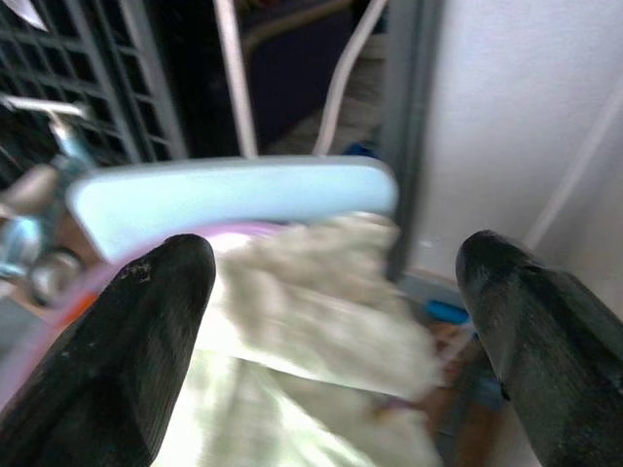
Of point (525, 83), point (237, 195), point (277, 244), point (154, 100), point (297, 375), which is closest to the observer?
point (297, 375)

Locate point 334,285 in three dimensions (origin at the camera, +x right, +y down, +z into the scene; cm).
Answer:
(1.7, 4.4, 32.2)

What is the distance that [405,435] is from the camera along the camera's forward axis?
0.244 meters

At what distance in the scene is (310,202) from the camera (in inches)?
16.95

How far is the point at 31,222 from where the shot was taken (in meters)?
1.065

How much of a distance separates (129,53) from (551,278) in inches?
47.67

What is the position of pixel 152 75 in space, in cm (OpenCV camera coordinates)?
(-41.5, -40.3, 100.7)

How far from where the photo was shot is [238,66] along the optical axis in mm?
1021

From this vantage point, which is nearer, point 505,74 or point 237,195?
point 237,195

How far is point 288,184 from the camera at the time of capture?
423 mm

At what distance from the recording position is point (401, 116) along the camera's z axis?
0.724 m

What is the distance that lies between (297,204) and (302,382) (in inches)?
9.07

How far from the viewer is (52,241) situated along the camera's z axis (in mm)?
1115

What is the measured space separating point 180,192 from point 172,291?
373 mm

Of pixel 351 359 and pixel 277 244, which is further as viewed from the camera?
pixel 277 244

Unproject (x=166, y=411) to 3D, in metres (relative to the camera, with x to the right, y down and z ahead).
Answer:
(-0.028, 0.035, 0.075)

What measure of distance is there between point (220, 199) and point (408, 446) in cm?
29.9

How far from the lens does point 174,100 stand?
41.18 inches

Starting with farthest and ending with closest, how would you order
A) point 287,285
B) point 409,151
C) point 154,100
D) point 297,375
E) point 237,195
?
point 154,100, point 409,151, point 237,195, point 287,285, point 297,375

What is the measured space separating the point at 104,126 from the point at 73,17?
0.329m

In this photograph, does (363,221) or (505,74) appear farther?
(505,74)

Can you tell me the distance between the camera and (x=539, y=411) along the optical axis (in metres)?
0.070

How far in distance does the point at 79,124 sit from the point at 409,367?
1.335 metres
